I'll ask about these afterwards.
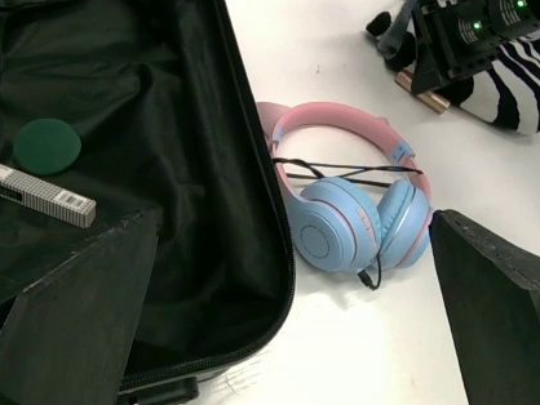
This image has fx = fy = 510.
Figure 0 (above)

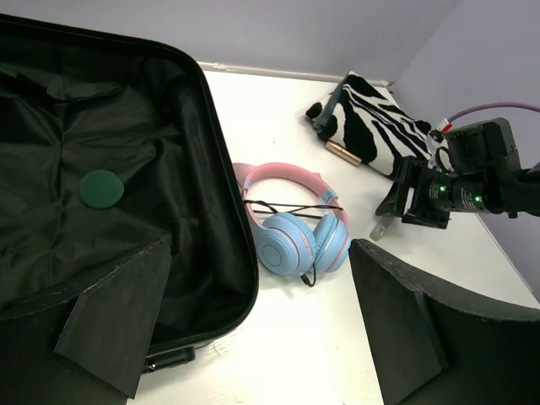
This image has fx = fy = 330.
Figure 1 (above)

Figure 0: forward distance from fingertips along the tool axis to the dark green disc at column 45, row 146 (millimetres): 188
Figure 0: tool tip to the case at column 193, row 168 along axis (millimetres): 181
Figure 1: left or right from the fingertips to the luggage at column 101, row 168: left
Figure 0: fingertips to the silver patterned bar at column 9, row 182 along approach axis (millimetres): 140
